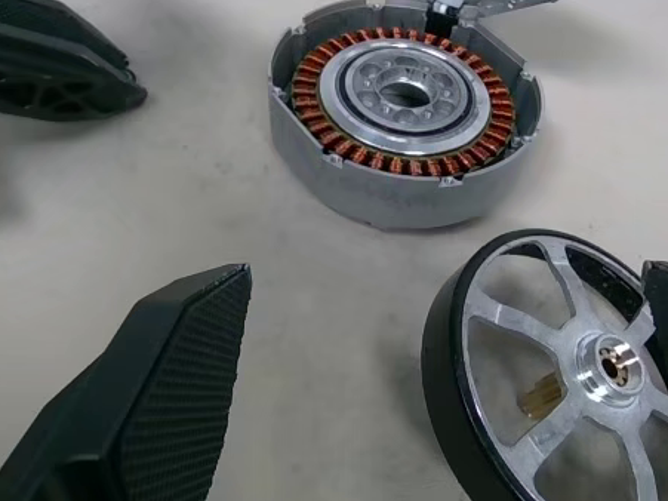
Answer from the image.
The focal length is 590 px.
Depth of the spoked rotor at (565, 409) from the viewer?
12.6 cm.
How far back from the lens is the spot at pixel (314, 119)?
18.0 cm.
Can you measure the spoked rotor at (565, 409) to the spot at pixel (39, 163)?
16.8 cm.
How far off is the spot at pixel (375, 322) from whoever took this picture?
16.8 cm.
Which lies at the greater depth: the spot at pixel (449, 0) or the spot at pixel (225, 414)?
The spot at pixel (449, 0).
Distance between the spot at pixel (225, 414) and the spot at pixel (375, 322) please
8.0 cm.
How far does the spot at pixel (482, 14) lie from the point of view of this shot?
21.5 cm.
